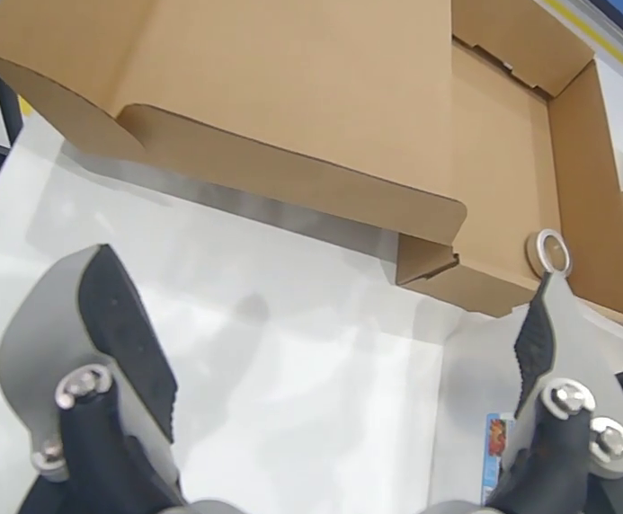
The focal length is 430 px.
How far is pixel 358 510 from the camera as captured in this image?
257 millimetres

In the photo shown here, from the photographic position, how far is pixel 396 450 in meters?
0.280

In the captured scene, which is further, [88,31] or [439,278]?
[439,278]

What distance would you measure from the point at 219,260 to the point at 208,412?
89 mm

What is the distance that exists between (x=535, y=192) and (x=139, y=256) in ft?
1.265

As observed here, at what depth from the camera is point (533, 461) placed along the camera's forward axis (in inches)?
2.88

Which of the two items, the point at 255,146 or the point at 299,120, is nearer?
the point at 255,146

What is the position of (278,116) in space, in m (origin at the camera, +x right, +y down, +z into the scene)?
(-0.020, -0.085, 0.259)

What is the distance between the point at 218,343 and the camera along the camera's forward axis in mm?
252

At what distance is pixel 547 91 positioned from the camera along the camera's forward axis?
49.5 centimetres

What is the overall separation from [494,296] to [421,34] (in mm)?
206

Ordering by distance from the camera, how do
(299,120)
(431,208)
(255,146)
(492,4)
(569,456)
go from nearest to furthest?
(569,456) → (255,146) → (431,208) → (299,120) → (492,4)

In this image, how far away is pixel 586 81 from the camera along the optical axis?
46.5 cm

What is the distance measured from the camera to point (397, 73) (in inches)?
11.83

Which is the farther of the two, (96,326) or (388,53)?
(388,53)

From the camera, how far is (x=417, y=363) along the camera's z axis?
30.8cm

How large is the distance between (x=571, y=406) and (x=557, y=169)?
1.511ft

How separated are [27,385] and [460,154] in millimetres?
392

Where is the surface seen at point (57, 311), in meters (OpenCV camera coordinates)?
(-0.052, 0.011, 0.088)

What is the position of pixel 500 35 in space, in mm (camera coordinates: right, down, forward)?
(203, -240, 450)

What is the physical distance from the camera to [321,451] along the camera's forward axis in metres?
0.259

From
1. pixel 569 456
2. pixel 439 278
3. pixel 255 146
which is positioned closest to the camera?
pixel 569 456

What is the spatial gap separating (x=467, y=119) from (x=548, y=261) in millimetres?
161
